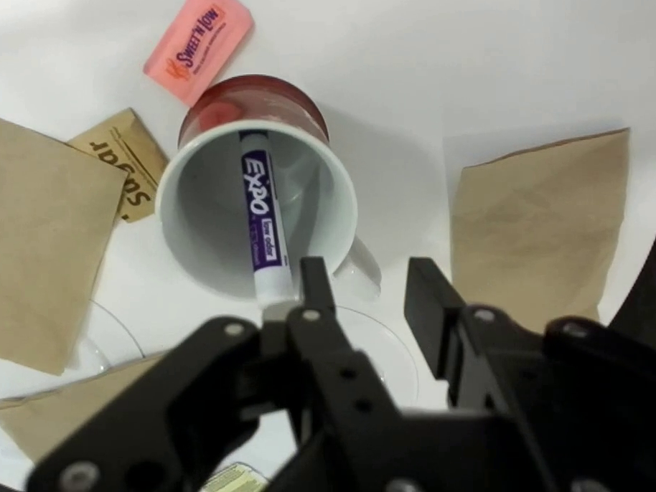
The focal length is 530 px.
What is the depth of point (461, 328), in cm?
12.4
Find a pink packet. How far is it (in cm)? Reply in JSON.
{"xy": [210, 26], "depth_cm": 27.7}
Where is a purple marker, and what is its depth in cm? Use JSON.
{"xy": [274, 286], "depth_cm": 25.3}
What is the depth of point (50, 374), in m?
0.380
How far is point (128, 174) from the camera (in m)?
0.319
